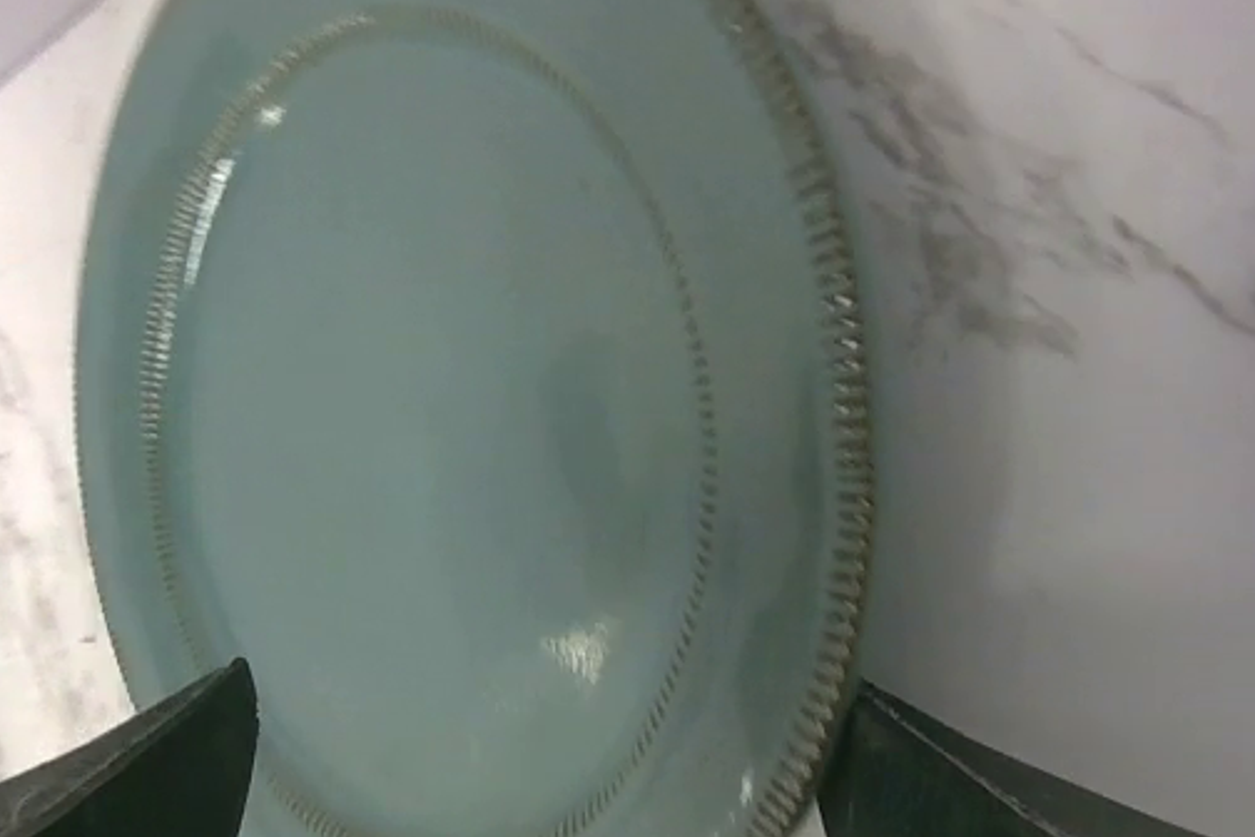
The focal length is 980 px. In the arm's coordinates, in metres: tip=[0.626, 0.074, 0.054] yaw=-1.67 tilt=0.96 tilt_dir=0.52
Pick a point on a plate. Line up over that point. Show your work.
Plate: pixel (471, 372)
Going straight down, the gripper lands at: (641, 653)
Error right in the picture ≈ -0.041 m
Error up in the picture ≈ 0.050 m
Picture right, in the arm's axes = (cos(yaw), sin(yaw)) = (cos(-1.67), sin(-1.67)) = (-0.099, -0.995)
Picture up, in the arm's axes = (-sin(yaw), cos(yaw)) = (0.995, -0.099)
Move = error right · picture right + error up · picture up = -0.041 · (-0.099, -0.995) + 0.050 · (0.995, -0.099) = (0.054, 0.036) m
Goal = tip + move = (0.626, 0.074) + (0.054, 0.036) = (0.680, 0.110) m
Distance to move = √(0.054² + 0.036²) = 0.065 m
Lined up before moving (within 0.02 m)? 0.065 ≥ 0.02, so no
